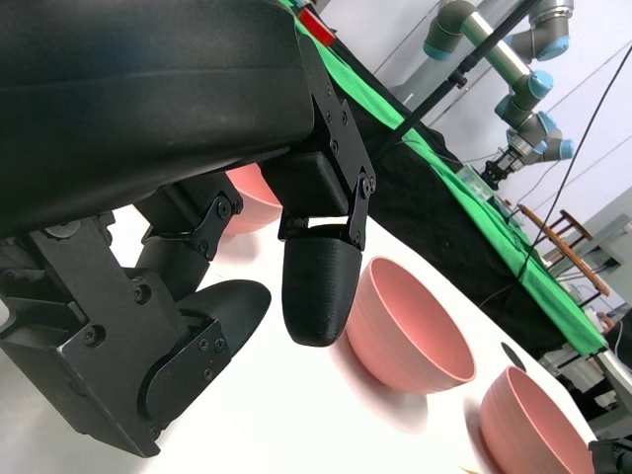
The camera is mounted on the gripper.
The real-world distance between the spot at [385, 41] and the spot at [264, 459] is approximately 2152 mm.
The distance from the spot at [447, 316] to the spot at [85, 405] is 308 mm.
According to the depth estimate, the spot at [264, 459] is 186 mm from the camera.
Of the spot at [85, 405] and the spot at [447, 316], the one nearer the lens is the spot at [85, 405].
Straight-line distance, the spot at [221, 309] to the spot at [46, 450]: 82 mm.
